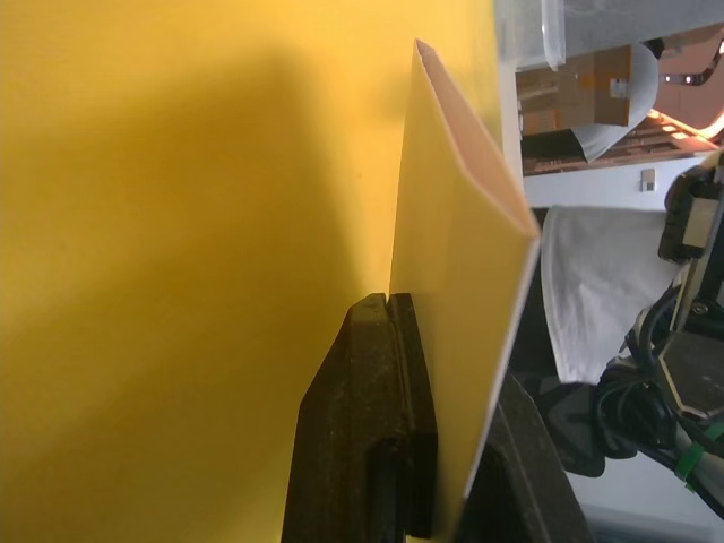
- Estimate the distance from the camera to point <680, 456>.
- It's 291 millimeters away.
- Please report how much more distance separates the camera from point <319, 65> than from point <425, 402>.
- It's 44 millimeters farther away.
- Depth of point <408, 356> from the viewer?
- Depth: 67 millimeters.
- By how much does the camera's distance to point <301, 174> exceed its distance to point <87, 143>?
- 36 millimeters, approximately.
- I need the actual distance from point <355, 398> to point <680, 456>, not the on-screen one.
- Looks like 335 millimeters.
- Camera distance of point <355, 398>?
- Somewhere near 60 millimeters.
- distance point <87, 143> and point <301, 174>
- Estimated: 44 millimeters.
